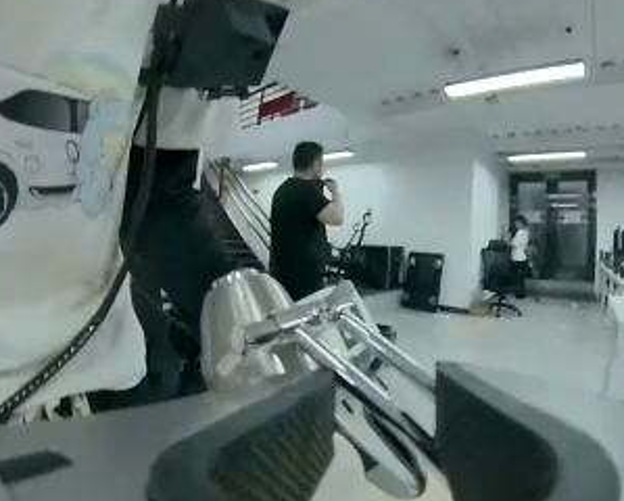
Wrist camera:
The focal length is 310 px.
The z-distance from the camera to point (472, 28) is 190 cm.
From the viewpoint of this photo, point (581, 163) is 365 cm away.
The depth at point (309, 76) is 325 cm.
In the real scene, point (545, 65) and point (464, 57) are separated by 88 cm, point to point.
